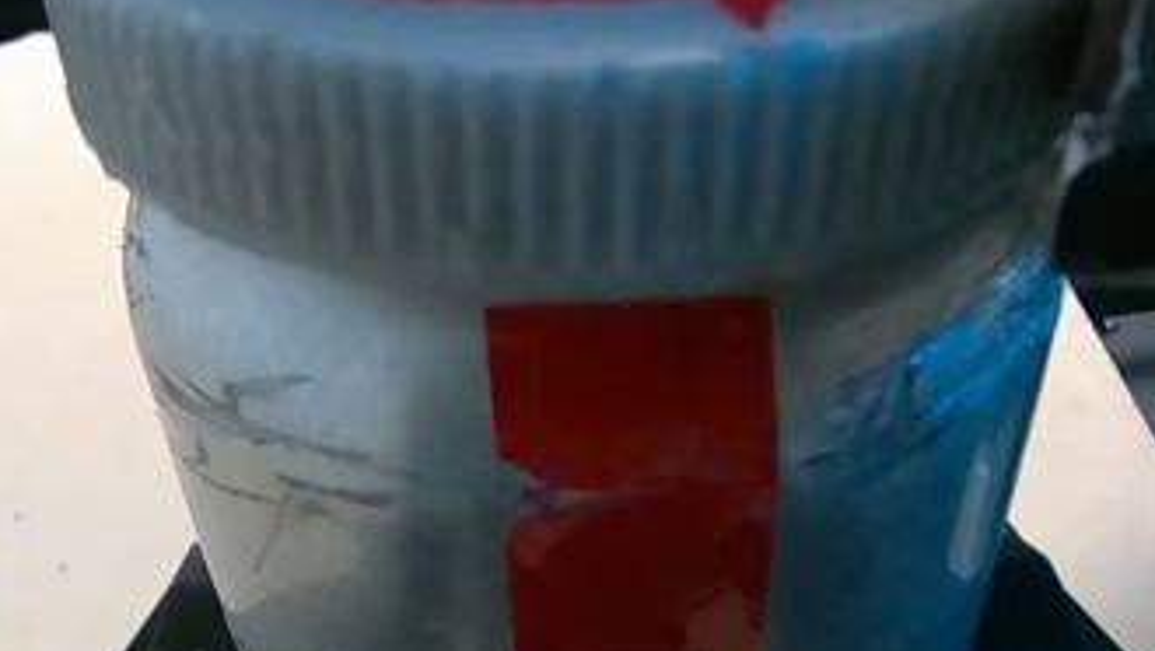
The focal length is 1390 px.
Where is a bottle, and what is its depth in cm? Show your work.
Position in the image: (561, 617)
Opposite edges: (128, 280), (1027, 419)
Span in pixels = sqrt((1027 - 128)**2 + (419 - 280)**2) = 910 px
Real span ~ 4.8 cm
Depth = focal length * real span / span in pixels = 1390 * 4.8 / 910 = 7.3 cm
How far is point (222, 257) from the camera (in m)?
0.066
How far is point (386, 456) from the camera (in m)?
0.066
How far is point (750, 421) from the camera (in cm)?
6.3
